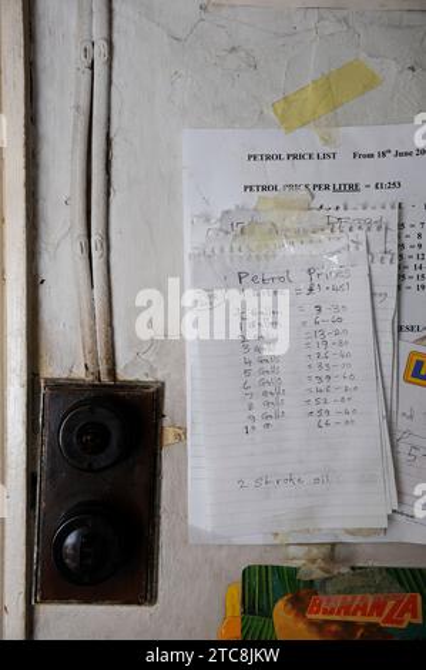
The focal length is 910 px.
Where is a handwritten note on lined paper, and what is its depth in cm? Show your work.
Location: (288, 405)
Edge pixels: (274, 531), (305, 257)
Size in the image = √((305 − 274)² + (531 − 257)²) = 276 px
True size ≈ 19.9 cm
Depth = focal length × true size / size in the image = 910 × 19.9 / 276 = 65.6 cm
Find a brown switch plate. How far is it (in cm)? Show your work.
Location: (100, 492)
Edge pixels: (94, 603), (103, 384)
Size in the image = √((103 − 94)² + (603 − 384)²) = 219 px
True size ≈ 15.8 cm
Depth = focal length × true size / size in the image = 910 × 15.8 / 219 = 65.7 cm
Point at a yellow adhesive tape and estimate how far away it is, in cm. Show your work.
Location: (325, 94)
Edge pixels: (278, 119), (372, 70)
Size in the image = √((372 − 278)² + (119 − 70)²) = 106 px
True size ≈ 7.6 cm
Depth = focal length × true size / size in the image = 910 × 7.6 / 106 = 65.2 cm
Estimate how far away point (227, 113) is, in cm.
65.7
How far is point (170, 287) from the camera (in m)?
0.660
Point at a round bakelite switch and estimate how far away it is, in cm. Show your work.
Location: (89, 546)
Edge pixels: (76, 583), (101, 509)
Size in the image = √((101 − 76)² + (583 − 509)²) = 78 px
True size ≈ 5.5 cm
Depth = focal length × true size / size in the image = 910 × 5.5 / 78 = 64.2 cm
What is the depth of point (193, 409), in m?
0.660
